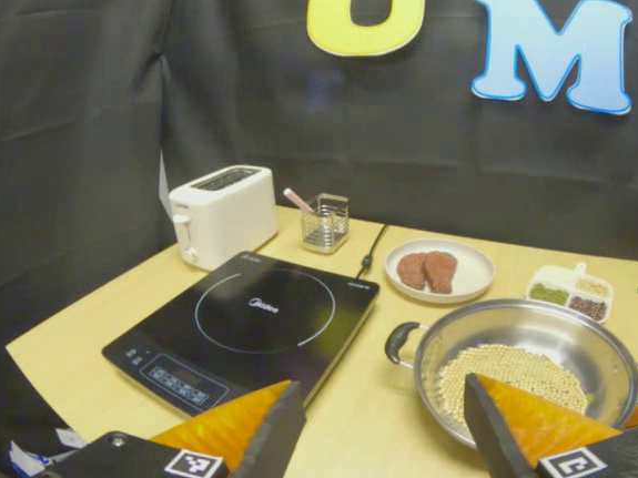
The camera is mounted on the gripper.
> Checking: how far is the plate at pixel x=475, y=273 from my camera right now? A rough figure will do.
Estimated at 0.64m.
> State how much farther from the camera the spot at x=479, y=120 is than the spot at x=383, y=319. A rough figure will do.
The spot at x=479, y=120 sits 0.15m further back.
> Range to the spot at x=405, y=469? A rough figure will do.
Estimated at 0.31m.
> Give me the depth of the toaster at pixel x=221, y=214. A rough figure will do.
The depth is 0.67m.
